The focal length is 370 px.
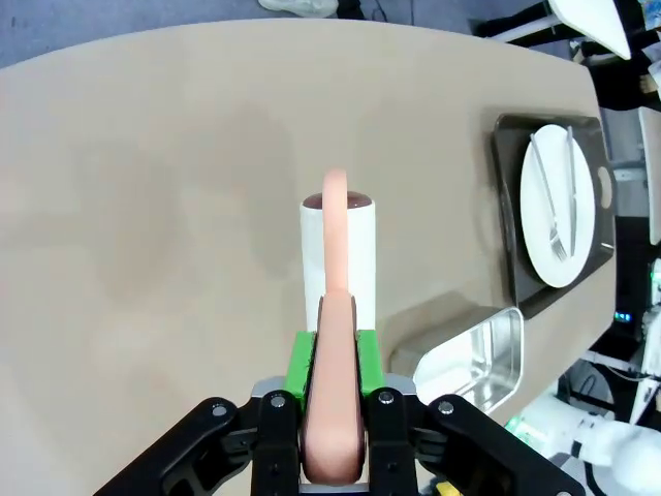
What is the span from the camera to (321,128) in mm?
352

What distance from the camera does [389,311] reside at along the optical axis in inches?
15.74

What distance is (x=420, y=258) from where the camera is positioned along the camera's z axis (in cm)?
41.5

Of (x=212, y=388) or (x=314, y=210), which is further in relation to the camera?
(x=212, y=388)

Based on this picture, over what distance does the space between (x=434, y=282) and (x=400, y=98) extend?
0.215 meters

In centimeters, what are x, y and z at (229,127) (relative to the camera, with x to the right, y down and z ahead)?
(-8.8, -11.2, 31.2)

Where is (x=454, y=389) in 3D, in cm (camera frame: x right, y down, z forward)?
(16.6, 17.8, 45.4)

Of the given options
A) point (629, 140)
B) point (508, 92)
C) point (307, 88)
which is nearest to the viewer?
point (307, 88)

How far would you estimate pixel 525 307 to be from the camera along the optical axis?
1.610 ft

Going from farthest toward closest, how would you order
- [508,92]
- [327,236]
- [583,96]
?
1. [583,96]
2. [508,92]
3. [327,236]

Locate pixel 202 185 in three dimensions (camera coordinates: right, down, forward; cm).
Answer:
(-10.8, -5.9, 30.7)

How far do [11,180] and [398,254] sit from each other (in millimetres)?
386

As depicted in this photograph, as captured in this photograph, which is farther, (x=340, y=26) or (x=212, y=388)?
(x=340, y=26)

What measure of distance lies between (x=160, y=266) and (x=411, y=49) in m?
0.364

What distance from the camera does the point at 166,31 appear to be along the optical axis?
277 millimetres

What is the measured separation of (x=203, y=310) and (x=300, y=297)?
3.59 inches

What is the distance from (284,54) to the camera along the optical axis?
1.079ft

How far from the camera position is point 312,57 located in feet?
1.120

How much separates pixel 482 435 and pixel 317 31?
0.381m

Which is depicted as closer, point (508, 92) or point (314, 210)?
point (314, 210)

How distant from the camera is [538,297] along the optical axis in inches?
20.24

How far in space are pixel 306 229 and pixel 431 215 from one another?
25.7cm

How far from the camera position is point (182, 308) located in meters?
0.305
